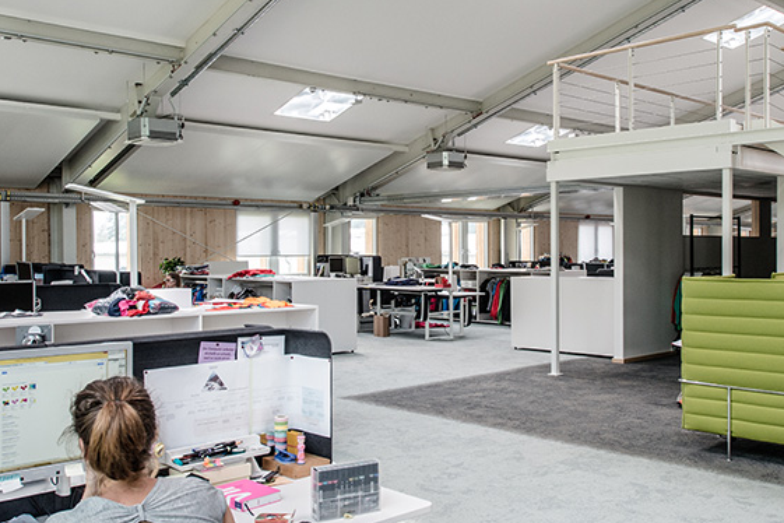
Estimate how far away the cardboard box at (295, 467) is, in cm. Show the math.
Endpoints: (259, 466), (331, 462)
Real size ≈ 26.2 cm
Apparent size = √((331 - 259)² + (466 - 462)²) = 72 px
Focal length ≈ 830 px
Distance = focal length · real size / apparent size = 830 · 26.2 / 72 = 302.0 cm
